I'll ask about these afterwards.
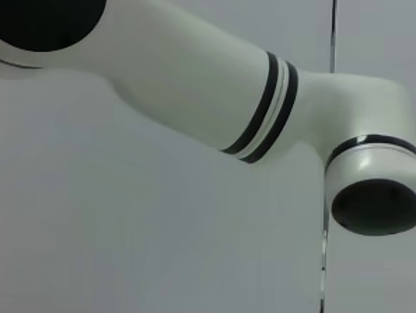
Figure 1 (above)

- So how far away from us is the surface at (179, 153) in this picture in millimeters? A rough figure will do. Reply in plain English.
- 797 mm, roughly.
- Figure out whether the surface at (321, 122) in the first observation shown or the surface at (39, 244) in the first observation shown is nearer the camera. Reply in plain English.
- It looks like the surface at (321, 122) in the first observation shown is nearer.
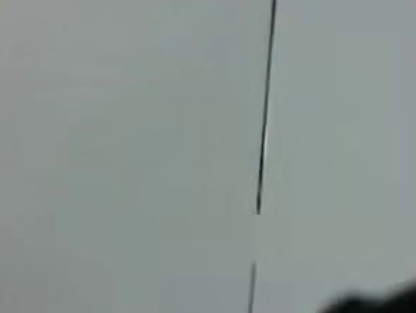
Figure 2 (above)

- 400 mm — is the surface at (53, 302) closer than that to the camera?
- no
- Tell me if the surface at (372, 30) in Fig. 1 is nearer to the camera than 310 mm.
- no
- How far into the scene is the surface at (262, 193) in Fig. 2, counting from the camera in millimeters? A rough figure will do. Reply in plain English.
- About 713 mm.
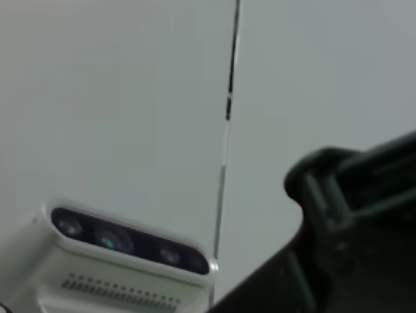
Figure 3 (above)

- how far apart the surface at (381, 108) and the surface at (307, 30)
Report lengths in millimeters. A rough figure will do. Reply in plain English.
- They're about 88 mm apart.
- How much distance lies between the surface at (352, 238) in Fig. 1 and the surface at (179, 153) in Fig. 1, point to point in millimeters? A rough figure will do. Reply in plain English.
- That's roughly 183 mm.
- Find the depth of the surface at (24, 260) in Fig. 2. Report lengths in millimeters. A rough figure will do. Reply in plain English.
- About 709 mm.
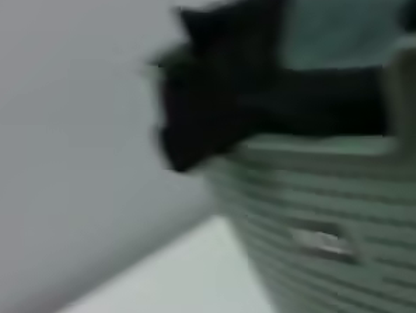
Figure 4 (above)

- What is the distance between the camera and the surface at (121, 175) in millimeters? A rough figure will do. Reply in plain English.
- Maybe 843 mm.
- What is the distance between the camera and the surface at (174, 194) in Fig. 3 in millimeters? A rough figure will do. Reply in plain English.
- Approximately 679 mm.
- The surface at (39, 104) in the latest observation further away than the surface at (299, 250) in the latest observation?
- yes
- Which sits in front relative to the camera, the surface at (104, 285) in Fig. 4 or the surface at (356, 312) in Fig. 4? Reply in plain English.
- The surface at (356, 312) in Fig. 4 sits closer.
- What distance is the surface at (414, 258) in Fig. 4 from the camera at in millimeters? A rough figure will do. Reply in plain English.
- Maybe 350 mm.
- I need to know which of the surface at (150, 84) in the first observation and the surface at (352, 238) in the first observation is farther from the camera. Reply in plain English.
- The farther one is the surface at (352, 238) in the first observation.
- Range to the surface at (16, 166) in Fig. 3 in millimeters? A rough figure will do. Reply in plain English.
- Depth: 675 mm.
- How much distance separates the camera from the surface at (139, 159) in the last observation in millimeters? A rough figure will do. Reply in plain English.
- 848 mm.
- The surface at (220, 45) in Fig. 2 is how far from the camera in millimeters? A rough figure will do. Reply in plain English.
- 721 mm.
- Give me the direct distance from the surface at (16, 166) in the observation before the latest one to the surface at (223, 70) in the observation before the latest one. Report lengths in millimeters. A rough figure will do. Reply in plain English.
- Approximately 179 mm.
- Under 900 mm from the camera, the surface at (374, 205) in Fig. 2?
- yes
